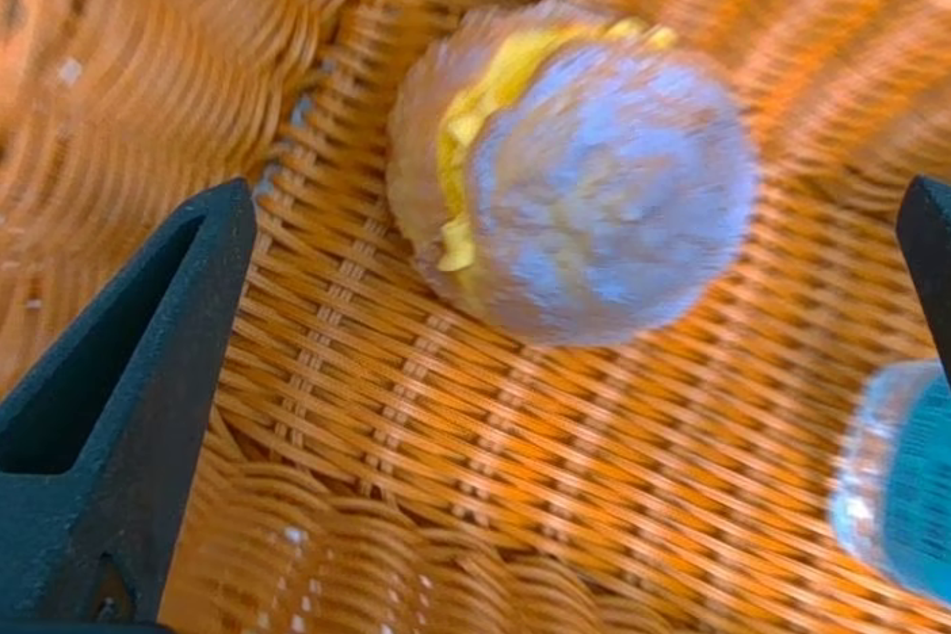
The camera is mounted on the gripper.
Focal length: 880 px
**Question:** In which direction, rightward or leftward from the camera, would a sideways sweep of the white squeeze bottle at column 908, row 507 bring it into contact with the round pastry? Answer in JSON.
**Answer:** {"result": "leftward"}

**Question:** With y measured upward from the image's bottom edge, is the y of the white squeeze bottle at column 908, row 507 greater than the y of the round pastry? Answer in JSON.
**Answer:** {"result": "no"}

**Question:** If you walked around to the far side and faced the camera, would the round pastry be on your left or right relative to the white squeeze bottle at column 908, row 507? Answer in JSON.
**Answer:** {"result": "right"}

**Question:** If y counts upward from the bottom of the image, does max(y of the white squeeze bottle at column 908, row 507, y of the round pastry) equal the y of the white squeeze bottle at column 908, row 507? Answer in JSON.
**Answer:** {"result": "no"}

